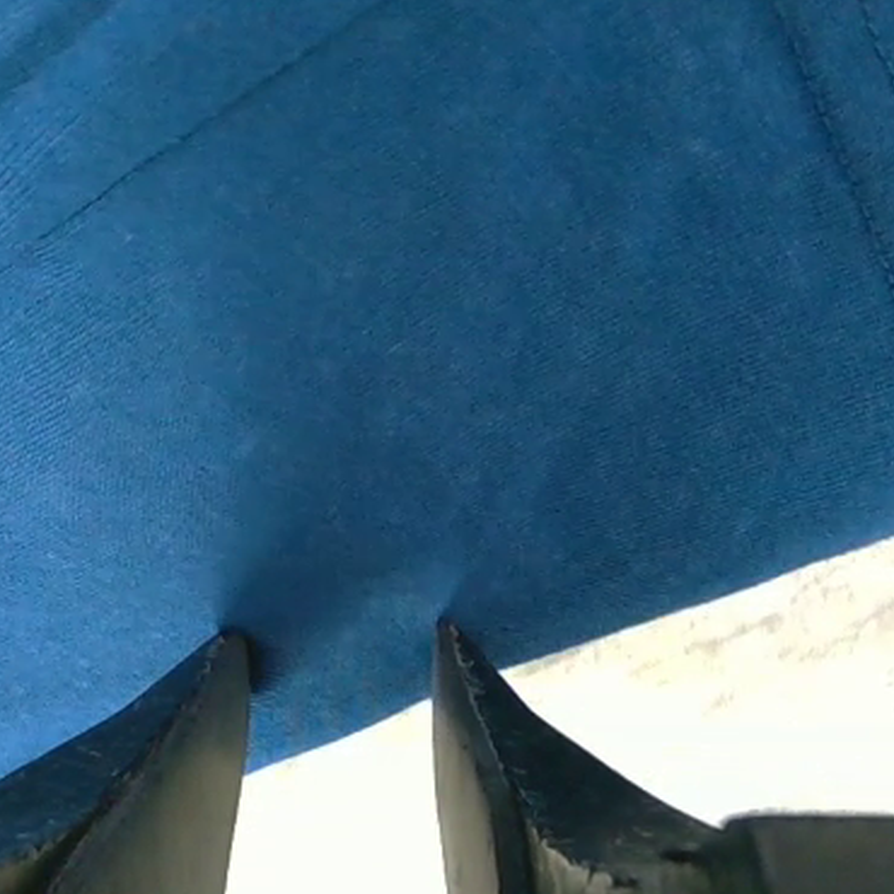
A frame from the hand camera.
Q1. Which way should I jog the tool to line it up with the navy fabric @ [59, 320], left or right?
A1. left

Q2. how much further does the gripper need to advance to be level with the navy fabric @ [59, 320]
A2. 1.0 centimeters

